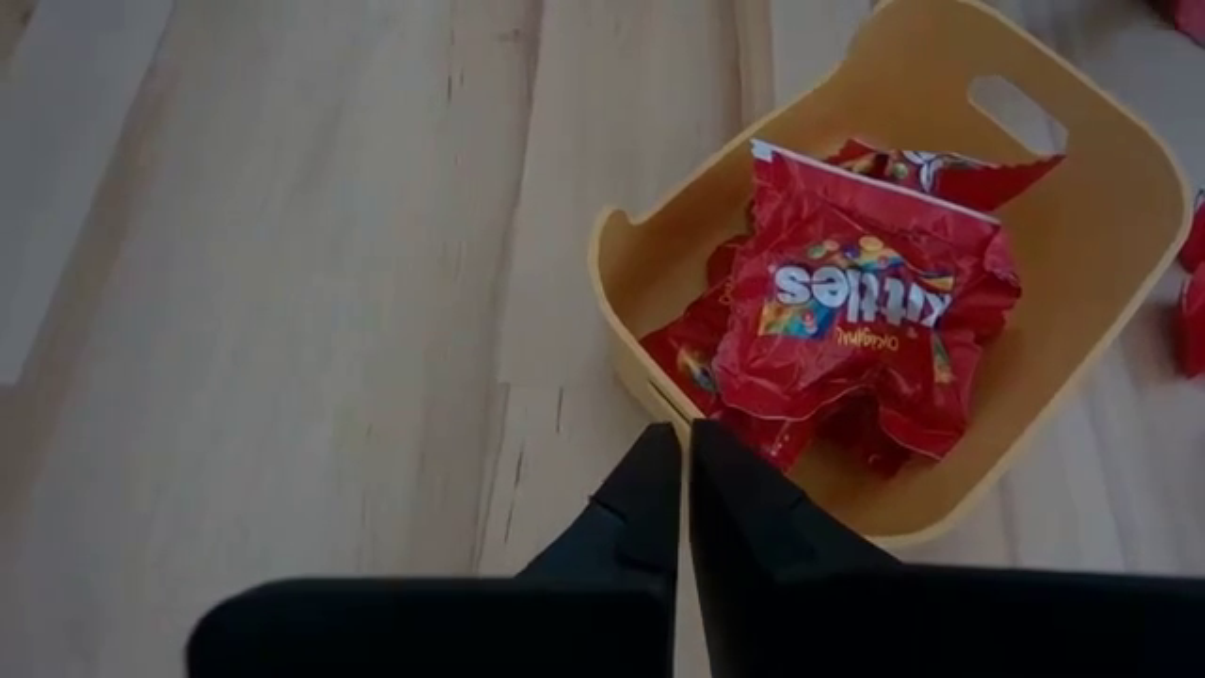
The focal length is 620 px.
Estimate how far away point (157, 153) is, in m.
0.207
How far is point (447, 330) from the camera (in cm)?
19.4
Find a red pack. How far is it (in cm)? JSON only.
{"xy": [876, 290], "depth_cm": 15.4}
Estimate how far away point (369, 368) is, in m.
0.188
